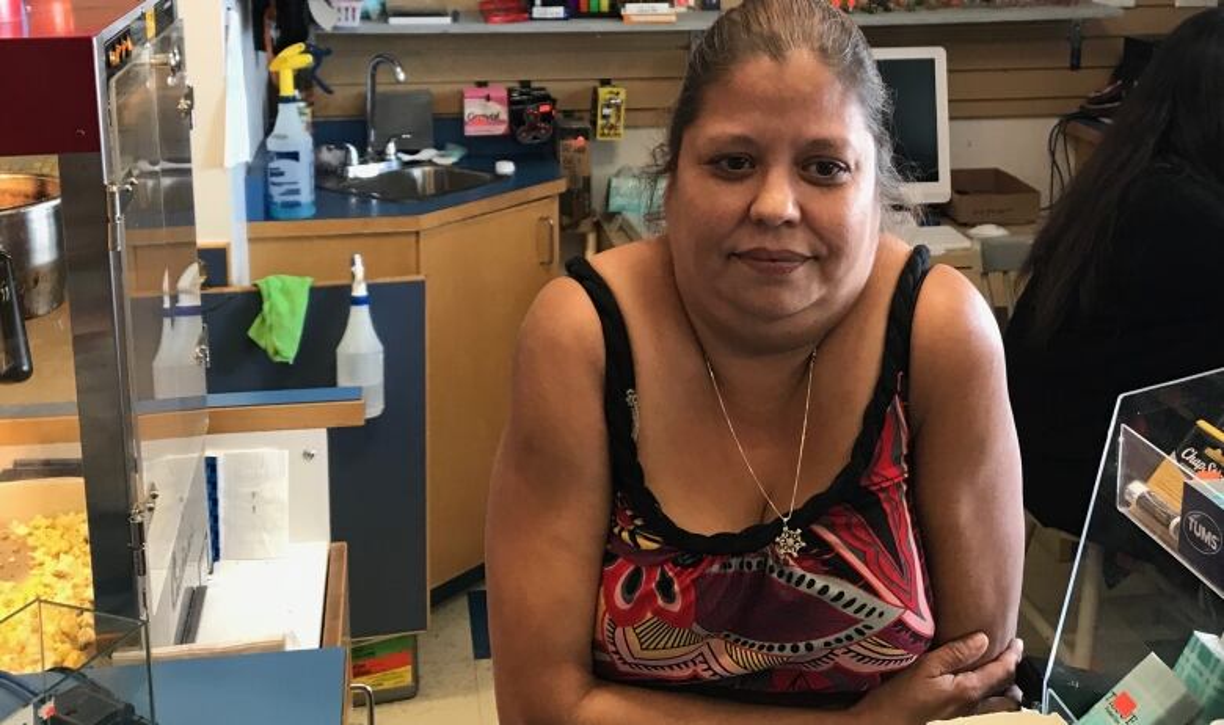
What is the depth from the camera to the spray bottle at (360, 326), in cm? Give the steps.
Edges: (365, 266), (365, 417)
Real size across the line of sight ~ 32.6 cm
Apparent size = 417 - 266 = 151 px
Focal length ~ 1400 px
Distance from the camera = focal length * real size / apparent size = 1400 * 32.6 / 151 = 302.3 cm
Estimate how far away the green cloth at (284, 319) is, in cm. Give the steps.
Edges: (286, 274), (273, 361)
Real size across the line of sight ~ 18.6 cm
Apparent size = sqrt((286 - 273)**2 + (361 - 274)**2) = 88 px
Distance from the camera = focal length * real size / apparent size = 1400 * 18.6 / 88 = 295.9 cm
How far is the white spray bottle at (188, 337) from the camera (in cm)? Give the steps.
Edges: (187, 267), (191, 396)
Real size across the line of sight ~ 17.9 cm
Apparent size = sqrt((191 - 187)**2 + (396 - 267)**2) = 129 px
Distance from the camera = focal length * real size / apparent size = 1400 * 17.9 / 129 = 194.3 cm
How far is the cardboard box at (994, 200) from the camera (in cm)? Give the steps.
Edges: (947, 204), (1041, 204)
Real size across the line of sight ~ 27.5 cm
Apparent size = 1041 - 947 = 94 px
Distance from the camera = focal length * real size / apparent size = 1400 * 27.5 / 94 = 409.6 cm
